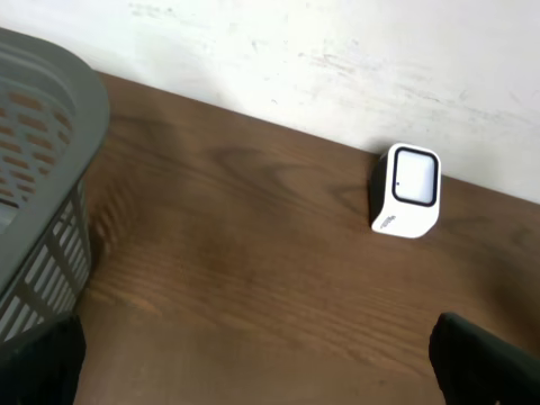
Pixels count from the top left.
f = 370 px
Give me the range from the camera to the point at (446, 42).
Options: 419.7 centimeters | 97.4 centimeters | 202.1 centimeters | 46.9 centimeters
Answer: 46.9 centimeters
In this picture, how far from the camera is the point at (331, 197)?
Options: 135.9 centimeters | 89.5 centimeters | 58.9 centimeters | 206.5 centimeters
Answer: 58.9 centimeters
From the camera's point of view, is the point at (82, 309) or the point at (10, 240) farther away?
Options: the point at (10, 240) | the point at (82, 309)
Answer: the point at (82, 309)
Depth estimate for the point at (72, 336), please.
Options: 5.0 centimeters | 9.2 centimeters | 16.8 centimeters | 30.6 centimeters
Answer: 9.2 centimeters
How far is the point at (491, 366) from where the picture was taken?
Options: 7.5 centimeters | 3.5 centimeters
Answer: 7.5 centimeters
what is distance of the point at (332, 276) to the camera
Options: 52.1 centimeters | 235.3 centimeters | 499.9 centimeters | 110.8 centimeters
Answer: 52.1 centimeters
